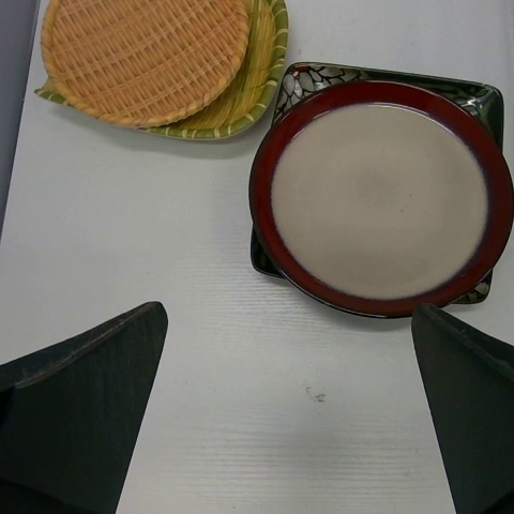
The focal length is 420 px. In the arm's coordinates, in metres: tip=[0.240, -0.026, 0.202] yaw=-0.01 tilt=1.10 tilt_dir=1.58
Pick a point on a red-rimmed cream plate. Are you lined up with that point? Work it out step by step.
Red-rimmed cream plate: at (380, 187)
Going straight down, the gripper lands at: (304, 337)
Offset right in the image ~ 0.061 m
Offset up in the image ~ 0.118 m
Image right, in the arm's axes = (cos(yaw), sin(yaw)) = (cos(-0.01), sin(-0.01)) = (1.000, -0.010)
Image up, in the arm's axes = (-sin(yaw), cos(yaw)) = (0.010, 1.000)
Move = offset right * image right + offset up * image up = 0.061 * (1.000, -0.010) + 0.118 * (0.010, 1.000) = (0.062, 0.117) m
Target = tip + move = (0.240, -0.026) + (0.062, 0.117) = (0.302, 0.091) m
Distance to move = sqrt(0.062**2 + 0.117**2) = 0.132 m
Lined up (within 0.02 m)? 0.132 >= 0.02, so no
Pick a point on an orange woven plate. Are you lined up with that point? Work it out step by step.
Orange woven plate: at (135, 63)
Going straight down, the gripper lands at: (304, 337)
Offset right in the image ~ -0.148 m
Offset up in the image ~ 0.233 m
Image right, in the arm's axes = (cos(yaw), sin(yaw)) = (cos(-0.01), sin(-0.01)) = (1.000, -0.010)
Image up, in the arm's axes = (-sin(yaw), cos(yaw)) = (0.010, 1.000)
Move = offset right * image right + offset up * image up = -0.148 * (1.000, -0.010) + 0.233 * (0.010, 1.000) = (-0.146, 0.234) m
Target = tip + move = (0.240, -0.026) + (-0.146, 0.234) = (0.094, 0.208) m
Distance to move = sqrt((-0.146)**2 + 0.234**2) = 0.276 m
Lined up (within 0.02 m)? 0.276 >= 0.02, so no
